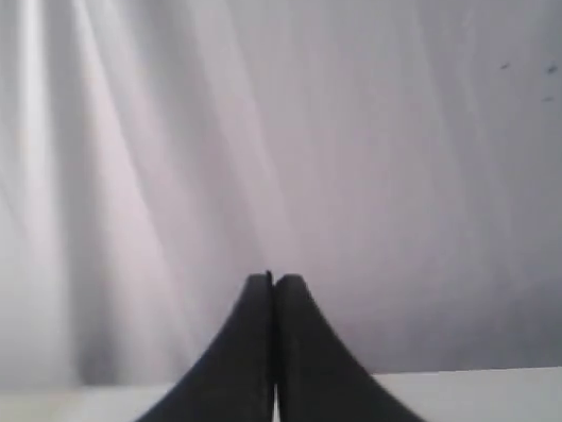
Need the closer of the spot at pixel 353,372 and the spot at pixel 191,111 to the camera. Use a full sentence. Weighing the spot at pixel 353,372 against the spot at pixel 191,111 for camera distance, the nearer is the spot at pixel 353,372.
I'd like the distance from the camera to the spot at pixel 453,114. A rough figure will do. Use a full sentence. The estimated depth of the spot at pixel 453,114 from the camera is 0.68 metres.
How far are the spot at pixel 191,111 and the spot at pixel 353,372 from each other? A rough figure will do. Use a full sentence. From the spot at pixel 191,111 to the spot at pixel 353,372 it is 0.64 metres.
